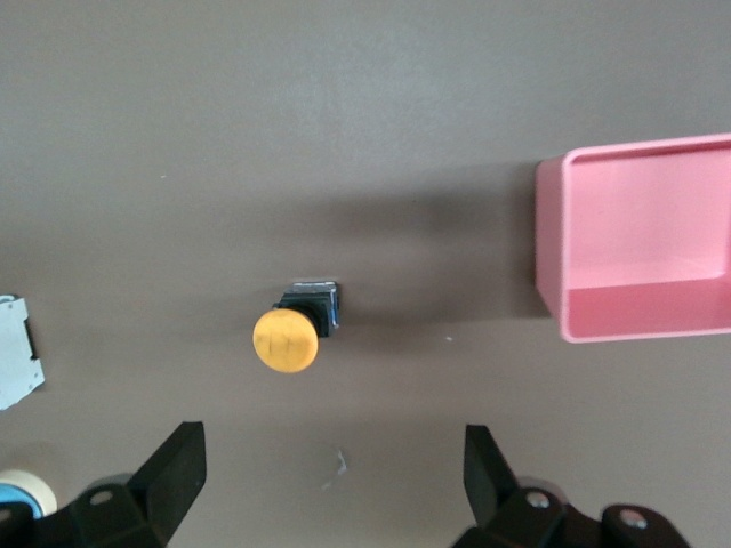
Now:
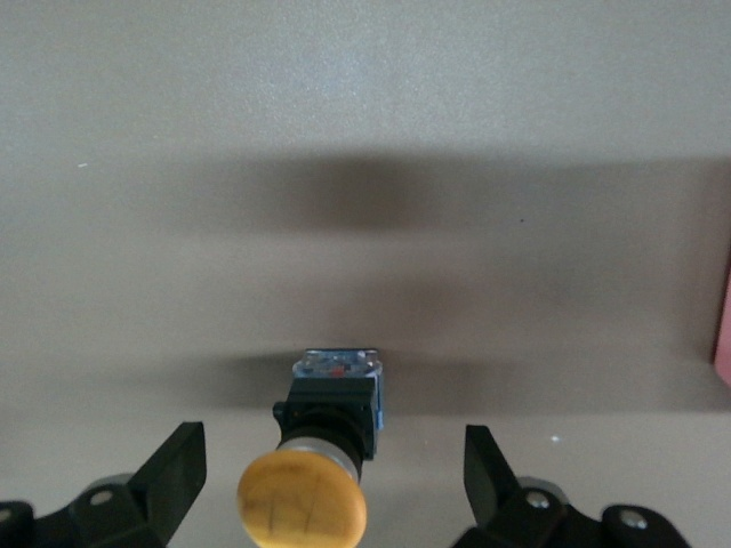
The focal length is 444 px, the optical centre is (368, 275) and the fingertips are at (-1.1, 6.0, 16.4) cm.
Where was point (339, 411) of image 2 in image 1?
[308, 304]
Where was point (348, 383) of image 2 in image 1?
[315, 293]
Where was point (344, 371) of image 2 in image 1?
[314, 290]
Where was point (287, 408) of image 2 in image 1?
[279, 304]
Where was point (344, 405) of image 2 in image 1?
[311, 302]
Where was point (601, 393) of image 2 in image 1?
[473, 306]
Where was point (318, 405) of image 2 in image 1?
[296, 301]
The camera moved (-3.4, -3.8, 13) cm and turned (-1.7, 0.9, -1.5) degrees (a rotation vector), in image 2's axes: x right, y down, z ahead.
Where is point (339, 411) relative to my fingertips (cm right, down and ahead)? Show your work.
Match in image 1: (308, 304)
Lens distortion: small
Corrected for the turn = (308, 304) rotated by (1.7, -0.9, 1.5) degrees = (300, 289)
Parallax in y = 289 - 411 = -122 px
Pixels from centre = 289 - 275 = 14 px
Depth = (focal length · move down - pixels from centre · move ahead) / parallax = (444 · (-3.8) - 14 · 13) / (-122) = (-1687.2 - 182) / (-122) = -1869.2 / (-122) = 15.3 cm
Right of the camera = (x - centre x) · depth / focal length = (339 - 368) · 15.3 / 444 = -1.0 cm
Down from the camera = (y - centre y) · depth / focal length = (411 - 275) · 15.3 / 444 = 4.7 cm
From the fingertips = (right, down, depth) - fingertips = (-1.0, 4.7, 15.3) - (-1.1, 6.0, 16.4) = (0.1, -1.3, -1.1) cm
Would the fingertips close on that exact spot? maybe
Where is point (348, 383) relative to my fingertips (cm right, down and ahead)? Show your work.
Match in image 1: (315, 293)
Lens distortion: small
Corrected for the turn = (315, 293) rotated by (1.7, -0.9, 1.5) degrees = (308, 278)
Parallax in y = 278 - 383 = -105 px
Pixels from centre = 278 - 275 = 3 px
Depth = (focal length · move down - pixels from centre · move ahead) / parallax = (444 · (-3.8) - 3 · 13) / (-105) = (-1687.2 - 39) / (-105) = -1726.2 / (-105) = 16.4 cm
Right of the camera = (x - centre x) · depth / focal length = (348 - 368) · 16.4 / 444 = -0.7 cm
Down from the camera = (y - centre y) · depth / focal length = (383 - 275) · 16.4 / 444 = 4.0 cm
From the fingertips = (right, down, depth) - fingertips = (-0.7, 4.0, 16.4) - (-1.1, 6.0, 16.4) = (0.4, -2.0, 0.0) cm
Would the fingertips close on that exact spot? no
